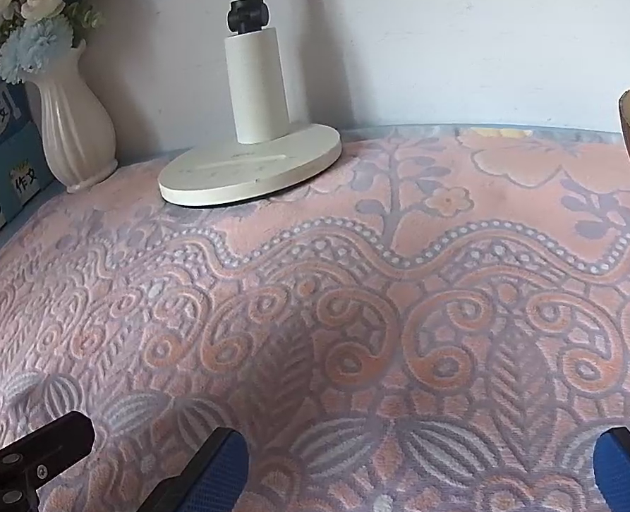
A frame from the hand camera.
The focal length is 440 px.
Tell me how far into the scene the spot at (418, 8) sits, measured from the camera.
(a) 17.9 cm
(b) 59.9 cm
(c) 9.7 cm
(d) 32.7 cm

d

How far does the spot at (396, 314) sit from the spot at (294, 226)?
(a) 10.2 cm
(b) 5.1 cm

a

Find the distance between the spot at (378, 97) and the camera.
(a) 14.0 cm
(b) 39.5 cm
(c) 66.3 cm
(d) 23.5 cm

b

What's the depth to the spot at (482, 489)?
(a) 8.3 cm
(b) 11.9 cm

b

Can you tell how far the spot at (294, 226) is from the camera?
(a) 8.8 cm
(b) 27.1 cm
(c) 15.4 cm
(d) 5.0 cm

b

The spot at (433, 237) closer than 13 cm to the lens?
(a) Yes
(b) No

b

